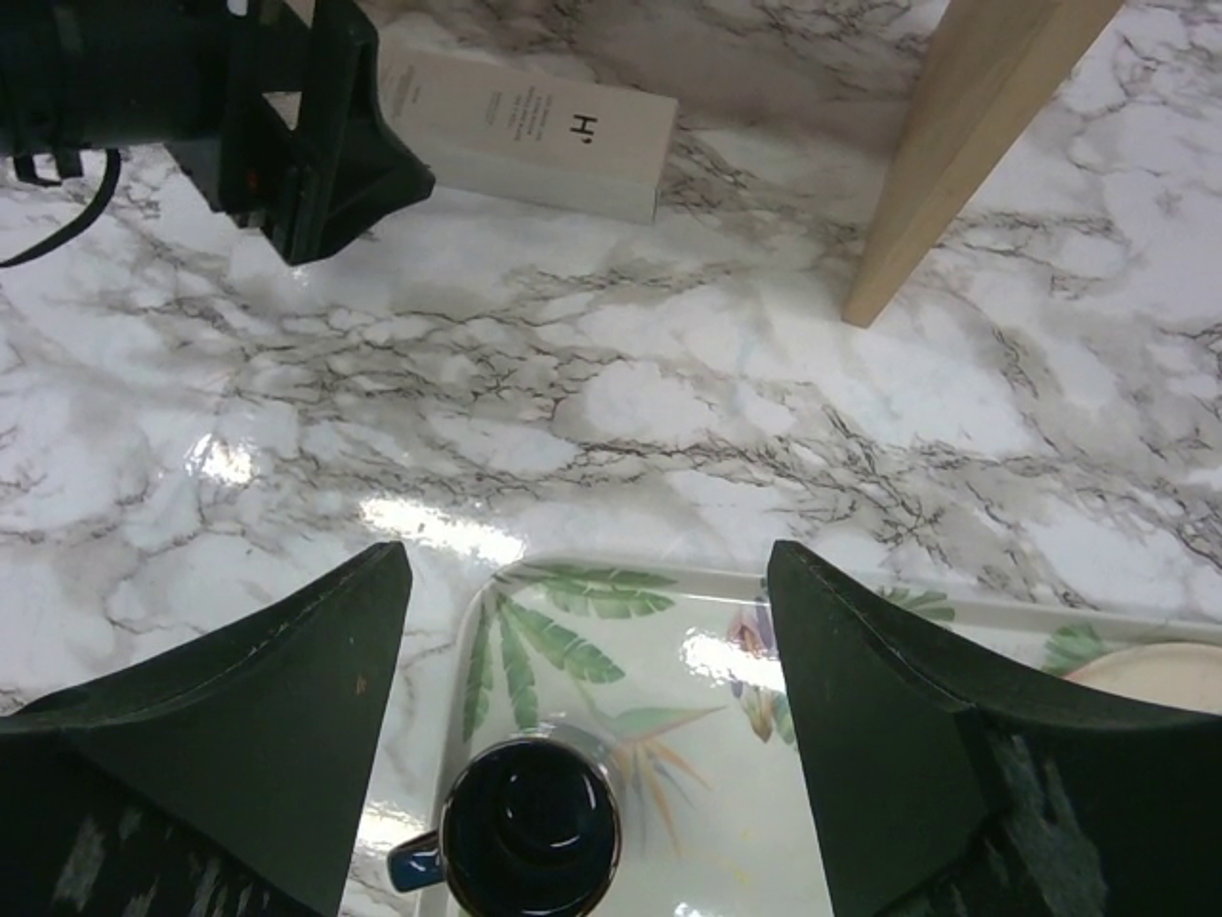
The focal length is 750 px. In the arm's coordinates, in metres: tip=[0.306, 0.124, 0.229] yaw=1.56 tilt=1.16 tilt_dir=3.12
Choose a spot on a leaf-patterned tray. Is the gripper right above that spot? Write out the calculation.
Leaf-patterned tray: at (655, 660)
Going straight down, the gripper lands at: (601, 635)
Gap right in the image ≈ 0.025 m
Gap up in the image ≈ -0.012 m
Image right, in the arm's axes = (cos(yaw), sin(yaw)) = (cos(1.56), sin(1.56)) = (0.011, 1.000)
Image up, in the arm's axes = (-sin(yaw), cos(yaw)) = (-1.000, 0.011)
Move = gap right × image right + gap up × image up = 0.025 × (0.011, 1.000) + (-0.012) × (-1.000, 0.011) = (0.012, 0.025) m
Goal = tip + move = (0.306, 0.124) + (0.012, 0.025) = (0.318, 0.149) m
Length of the move = √(0.012² + 0.025²) = 0.028 m
Lined up (within 0.02 m)? 0.028 ≥ 0.02, so no
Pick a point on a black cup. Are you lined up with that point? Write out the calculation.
Black cup: at (524, 841)
Going straight down, the gripper lands at: (601, 635)
Gap right in the image ≈ -0.029 m
Gap up in the image ≈ -0.079 m
Image right, in the arm's axes = (cos(yaw), sin(yaw)) = (cos(1.56), sin(1.56)) = (0.011, 1.000)
Image up, in the arm's axes = (-sin(yaw), cos(yaw)) = (-1.000, 0.011)
Move = gap right × image right + gap up × image up = -0.029 × (0.011, 1.000) + (-0.079) × (-1.000, 0.011) = (0.079, -0.030) m
Goal = tip + move = (0.306, 0.124) + (0.079, -0.030) = (0.385, 0.094) m
Length of the move = √(0.079² + (-0.030)²) = 0.085 m
Lined up (within 0.02 m)? 0.085 ≥ 0.02, so no
